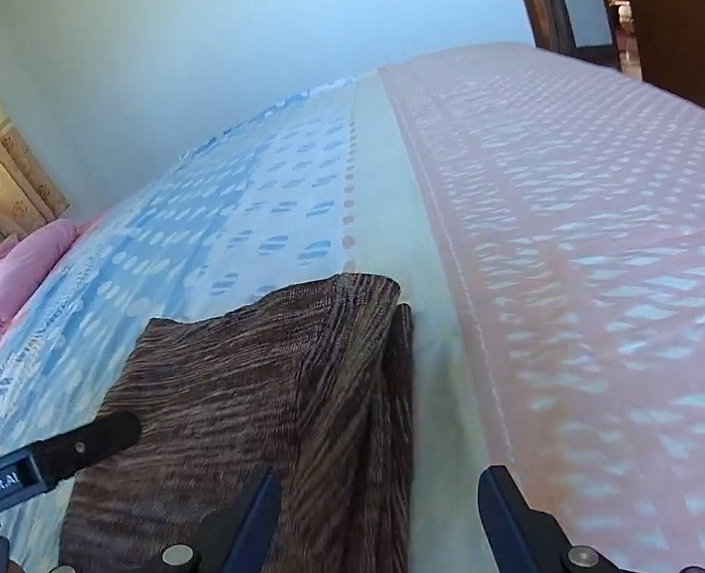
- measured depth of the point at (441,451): 0.158 meters
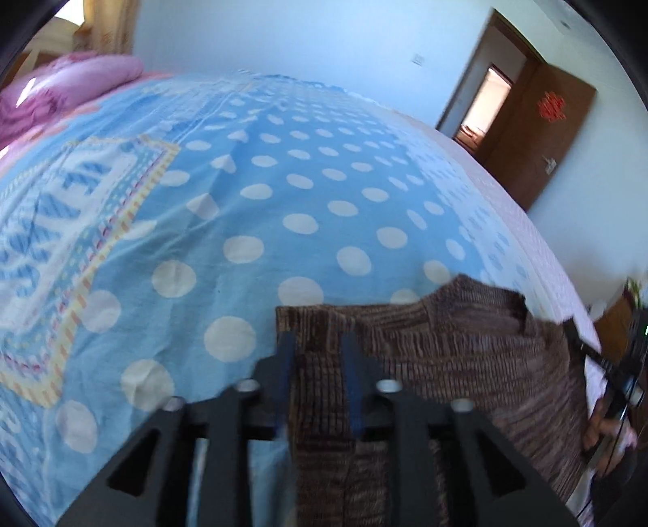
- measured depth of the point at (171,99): 0.339 meters
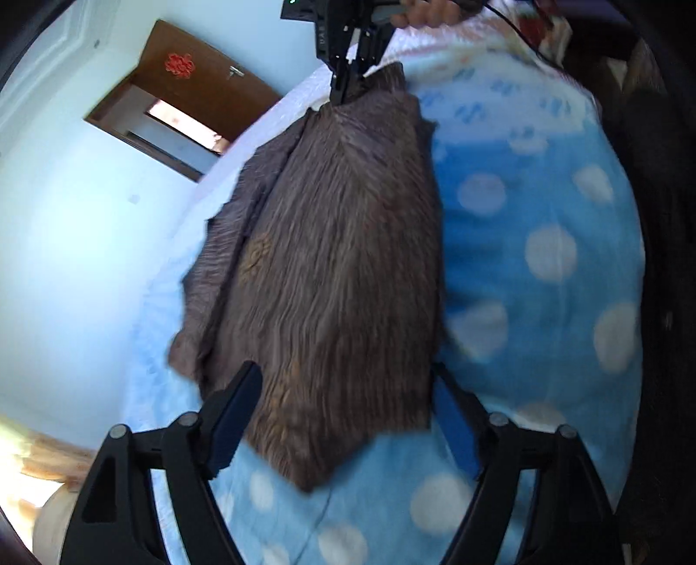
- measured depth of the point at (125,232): 1.698 meters
